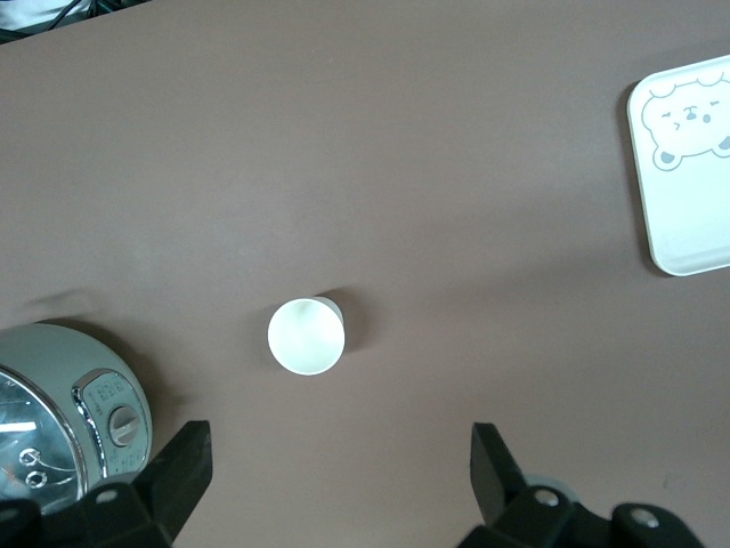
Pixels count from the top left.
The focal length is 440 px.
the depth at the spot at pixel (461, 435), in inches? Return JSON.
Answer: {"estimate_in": 20.9}
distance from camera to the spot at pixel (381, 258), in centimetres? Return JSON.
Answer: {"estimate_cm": 51.1}
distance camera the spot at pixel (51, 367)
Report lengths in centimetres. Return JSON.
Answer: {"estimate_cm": 43.2}
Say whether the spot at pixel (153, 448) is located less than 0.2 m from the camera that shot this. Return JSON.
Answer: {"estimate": false}
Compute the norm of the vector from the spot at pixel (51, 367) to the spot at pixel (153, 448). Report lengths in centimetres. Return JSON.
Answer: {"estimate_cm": 17.6}
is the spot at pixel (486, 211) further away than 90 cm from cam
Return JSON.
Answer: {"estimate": false}
